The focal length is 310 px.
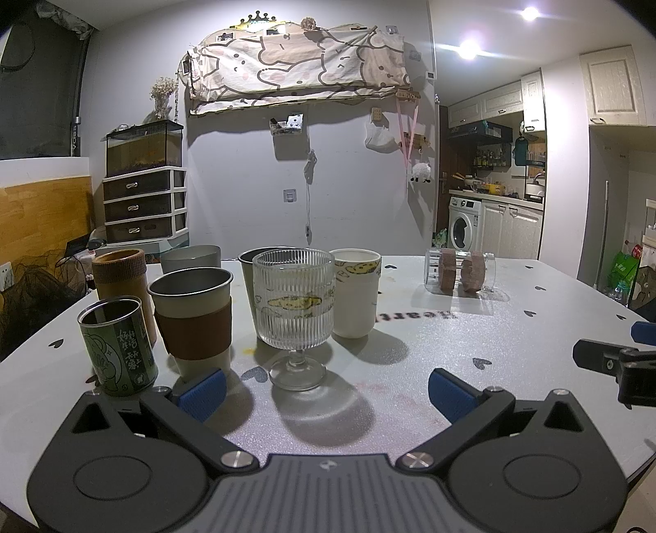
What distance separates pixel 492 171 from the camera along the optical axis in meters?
2.806

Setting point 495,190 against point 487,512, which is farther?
point 495,190

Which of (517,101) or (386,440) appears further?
(517,101)

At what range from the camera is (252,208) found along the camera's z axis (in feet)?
4.038

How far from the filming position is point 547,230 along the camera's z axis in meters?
1.645

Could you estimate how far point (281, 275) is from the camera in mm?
231

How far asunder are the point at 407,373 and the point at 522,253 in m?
2.206

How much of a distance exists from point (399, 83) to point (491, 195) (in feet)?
6.229

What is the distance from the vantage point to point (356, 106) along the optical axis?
109.4 cm

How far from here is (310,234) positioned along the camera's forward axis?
1292mm

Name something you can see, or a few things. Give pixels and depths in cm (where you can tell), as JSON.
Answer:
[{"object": "brown tumbler", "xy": [120, 275], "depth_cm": 28.3}, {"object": "upright ribbed stemmed glass", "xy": [293, 312]}, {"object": "green tin", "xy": [117, 349], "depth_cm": 23.1}]

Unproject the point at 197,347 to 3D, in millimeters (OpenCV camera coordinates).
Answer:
(-114, 42, 250)

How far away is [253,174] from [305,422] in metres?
1.162

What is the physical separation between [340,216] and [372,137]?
1.228 ft

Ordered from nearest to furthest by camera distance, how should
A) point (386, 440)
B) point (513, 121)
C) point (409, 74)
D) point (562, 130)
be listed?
point (386, 440) → point (409, 74) → point (562, 130) → point (513, 121)

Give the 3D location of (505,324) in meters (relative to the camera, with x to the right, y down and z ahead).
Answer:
(0.263, 0.038, 0.397)

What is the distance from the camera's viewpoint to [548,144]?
1.468 metres

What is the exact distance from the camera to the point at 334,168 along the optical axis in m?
1.196
